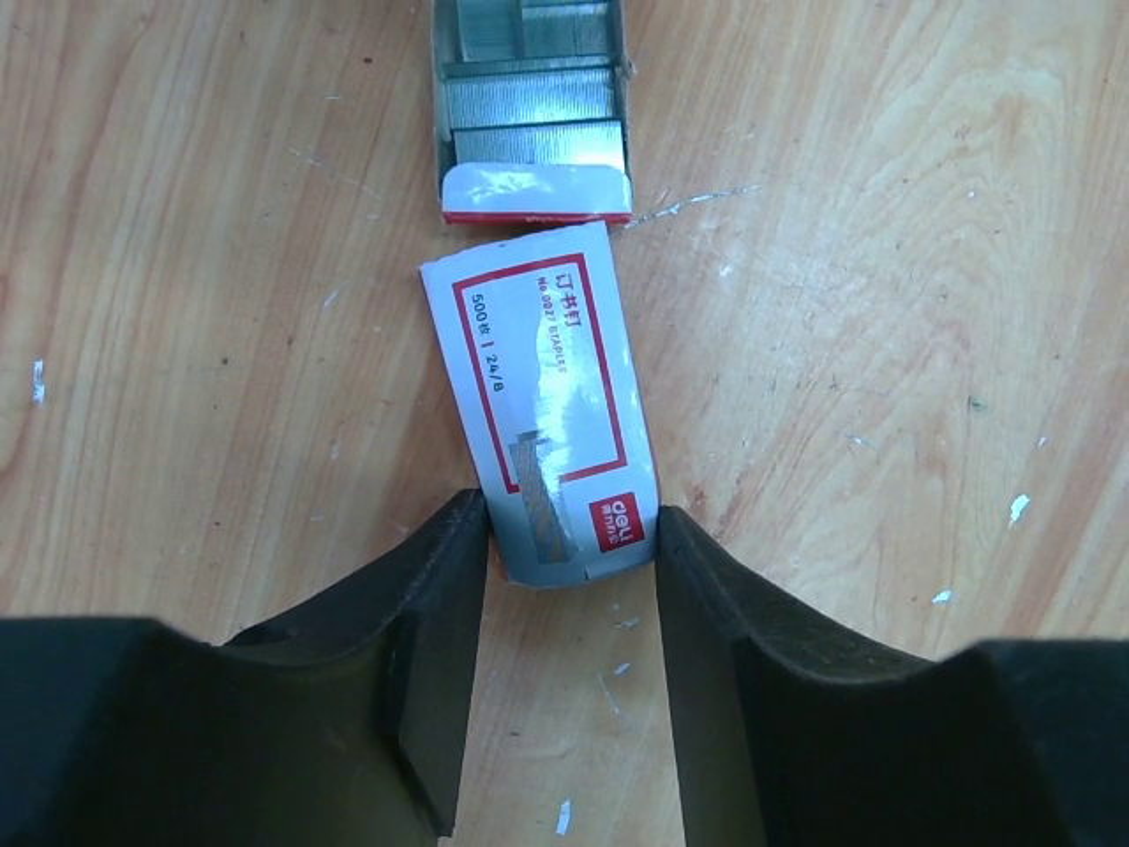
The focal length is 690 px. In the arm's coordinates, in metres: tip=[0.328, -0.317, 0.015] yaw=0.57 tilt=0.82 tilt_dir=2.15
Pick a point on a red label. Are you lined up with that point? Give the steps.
Red label: at (618, 521)
Spot straight below the gripper: (571, 515)
Offset right in the image ≈ 0.010 m
Offset up in the image ≈ 0.001 m
Image right, in the arm's axes = (cos(yaw), sin(yaw)) = (cos(0.57), sin(0.57)) = (0.842, 0.540)
Image up, in the arm's axes = (-sin(yaw), cos(yaw)) = (-0.540, 0.842)
Move = offset right × image right + offset up × image up = 0.010 × (0.842, 0.540) + 0.001 × (-0.540, 0.842) = (0.008, 0.006) m
New position = tip + move = (0.328, -0.317) + (0.008, 0.006) = (0.336, -0.311) m
Distance to move = √(0.008² + 0.006²) = 0.010 m
Lined up (within 0.02 m)? 0.010 < 0.02, so yes
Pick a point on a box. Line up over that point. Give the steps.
Box: at (526, 313)
Spot straight below the gripper: (571, 515)
Offset right in the image ≈ -0.009 m
Offset up in the image ≈ 0.041 m
Image right, in the arm's axes = (cos(yaw), sin(yaw)) = (cos(0.57), sin(0.57)) = (0.842, 0.540)
Image up, in the arm's axes = (-sin(yaw), cos(yaw)) = (-0.540, 0.842)
Move = offset right × image right + offset up × image up = -0.009 × (0.842, 0.540) + 0.041 × (-0.540, 0.842) = (-0.030, 0.030) m
New position = tip + move = (0.328, -0.317) + (-0.030, 0.030) = (0.298, -0.287) m
Distance to move = √((-0.030)² + 0.030²) = 0.042 m
Lined up before the move (within 0.02 m)? 0.042 ≥ 0.02, so no
